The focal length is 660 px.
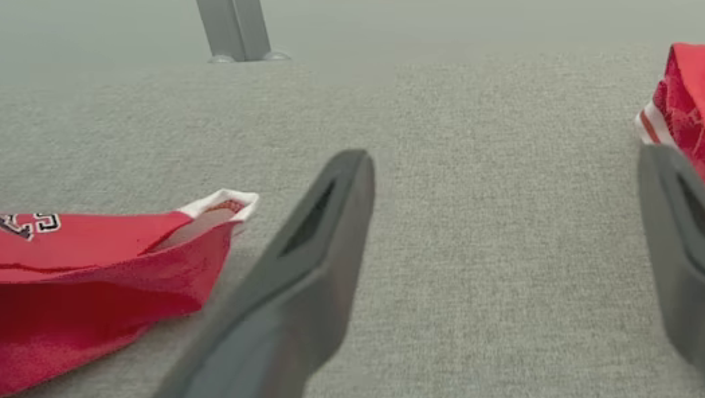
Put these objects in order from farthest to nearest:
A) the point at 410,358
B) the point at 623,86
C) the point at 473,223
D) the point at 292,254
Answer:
the point at 623,86 > the point at 473,223 > the point at 410,358 > the point at 292,254

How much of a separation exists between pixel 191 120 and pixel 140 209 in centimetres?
8.4

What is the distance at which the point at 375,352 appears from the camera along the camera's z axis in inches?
9.91

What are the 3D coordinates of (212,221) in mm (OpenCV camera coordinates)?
(-53, 8, 274)

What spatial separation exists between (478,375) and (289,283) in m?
0.165

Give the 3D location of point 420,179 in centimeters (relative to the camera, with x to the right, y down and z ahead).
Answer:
(3.4, -0.9, 32.6)

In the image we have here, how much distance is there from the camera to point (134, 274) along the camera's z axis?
250mm

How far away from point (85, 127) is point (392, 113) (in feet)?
0.612

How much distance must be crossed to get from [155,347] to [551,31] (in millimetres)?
589

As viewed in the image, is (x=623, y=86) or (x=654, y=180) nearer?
(x=654, y=180)

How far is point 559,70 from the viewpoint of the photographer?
0.404 meters

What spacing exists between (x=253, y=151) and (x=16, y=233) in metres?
0.127

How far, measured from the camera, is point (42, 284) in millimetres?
253

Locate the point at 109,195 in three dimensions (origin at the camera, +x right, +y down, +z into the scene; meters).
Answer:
(-0.118, -0.003, 0.357)

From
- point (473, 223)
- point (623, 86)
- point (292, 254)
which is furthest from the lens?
point (623, 86)

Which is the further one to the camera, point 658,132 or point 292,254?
point 658,132

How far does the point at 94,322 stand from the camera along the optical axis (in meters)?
0.264

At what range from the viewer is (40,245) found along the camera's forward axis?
260 millimetres

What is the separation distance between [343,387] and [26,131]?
294 millimetres

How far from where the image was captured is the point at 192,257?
25.8 centimetres

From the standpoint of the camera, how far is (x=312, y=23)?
774 mm

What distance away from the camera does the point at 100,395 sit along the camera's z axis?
26.1cm

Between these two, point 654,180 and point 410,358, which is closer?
point 654,180
